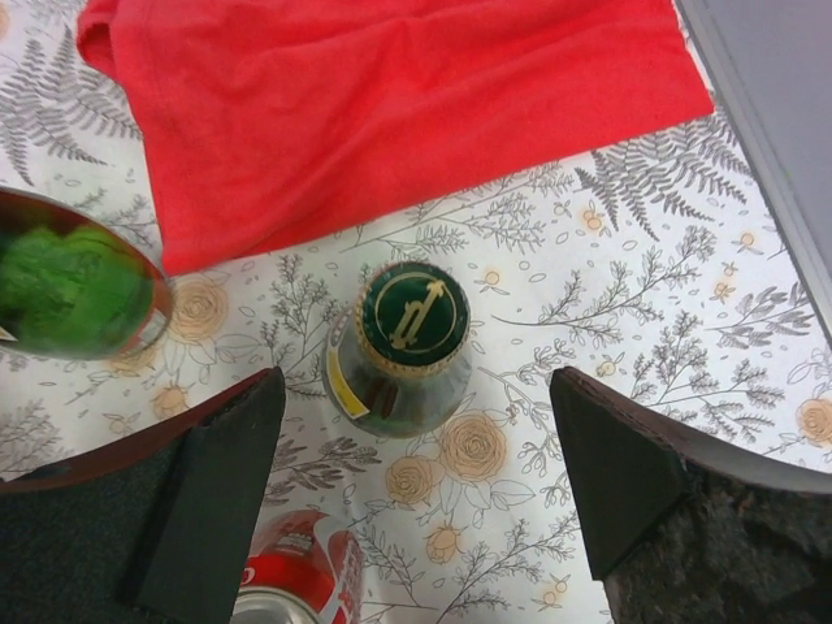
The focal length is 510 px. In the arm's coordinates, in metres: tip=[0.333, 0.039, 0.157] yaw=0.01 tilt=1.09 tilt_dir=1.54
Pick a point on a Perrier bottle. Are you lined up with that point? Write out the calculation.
Perrier bottle: pixel (397, 358)
Going straight down, the gripper lands at: (418, 381)
Gap right in the picture ~ -0.007 m
Gap up in the picture ~ 0.002 m
Picture right, in the arm's axes = (cos(yaw), sin(yaw)) = (cos(0.01), sin(0.01)) = (1.000, 0.010)
Picture up, in the arm's axes = (-sin(yaw), cos(yaw)) = (-0.010, 1.000)
Move = gap right * picture right + gap up * picture up = -0.007 * (1.000, 0.010) + 0.002 * (-0.010, 1.000) = (-0.007, 0.002) m
Target = tip + move = (0.333, 0.039) + (-0.007, 0.002) = (0.326, 0.041) m
Distance to move = sqrt((-0.007)**2 + 0.002**2) = 0.007 m
Lined up (within 0.02 m)? 0.007 < 0.02, so yes
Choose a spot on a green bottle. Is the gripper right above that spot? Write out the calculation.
Green bottle: pixel (82, 295)
Going straight down, the gripper lands at: (418, 381)
Gap right in the picture ~ -0.136 m
Gap up in the picture ~ 0.039 m
Picture right, in the arm's axes = (cos(yaw), sin(yaw)) = (cos(0.01), sin(0.01)) = (1.000, 0.010)
Picture up, in the arm's axes = (-sin(yaw), cos(yaw)) = (-0.010, 1.000)
Move = gap right * picture right + gap up * picture up = -0.136 * (1.000, 0.010) + 0.039 * (-0.010, 1.000) = (-0.136, 0.038) m
Target = tip + move = (0.333, 0.039) + (-0.136, 0.038) = (0.197, 0.077) m
Distance to move = sqrt((-0.136)**2 + 0.038**2) = 0.141 m
Lined up (within 0.02 m)? 0.141 >= 0.02, so no
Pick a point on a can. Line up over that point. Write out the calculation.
Can: pixel (302, 575)
Going straight down, the gripper lands at: (418, 381)
Gap right in the picture ~ -0.039 m
Gap up in the picture ~ -0.065 m
Picture right, in the arm's axes = (cos(yaw), sin(yaw)) = (cos(0.01), sin(0.01)) = (1.000, 0.010)
Picture up, in the arm's axes = (-sin(yaw), cos(yaw)) = (-0.010, 1.000)
Move = gap right * picture right + gap up * picture up = -0.039 * (1.000, 0.010) + (-0.065) * (-0.010, 1.000) = (-0.038, -0.065) m
Target = tip + move = (0.333, 0.039) + (-0.038, -0.065) = (0.295, -0.026) m
Distance to move = sqrt((-0.038)**2 + (-0.065)**2) = 0.075 m
Lined up before the move (within 0.02 m)? 0.075 >= 0.02, so no
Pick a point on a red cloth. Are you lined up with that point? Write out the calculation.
Red cloth: pixel (295, 120)
Going straight down, the gripper lands at: (418, 381)
Gap right in the picture ~ -0.067 m
Gap up in the picture ~ 0.171 m
Picture right, in the arm's axes = (cos(yaw), sin(yaw)) = (cos(0.01), sin(0.01)) = (1.000, 0.010)
Picture up, in the arm's axes = (-sin(yaw), cos(yaw)) = (-0.010, 1.000)
Move = gap right * picture right + gap up * picture up = -0.067 * (1.000, 0.010) + 0.171 * (-0.010, 1.000) = (-0.069, 0.170) m
Target = tip + move = (0.333, 0.039) + (-0.069, 0.170) = (0.264, 0.209) m
Distance to move = sqrt((-0.069)**2 + 0.170**2) = 0.183 m
Lined up (within 0.02 m)? 0.183 >= 0.02, so no
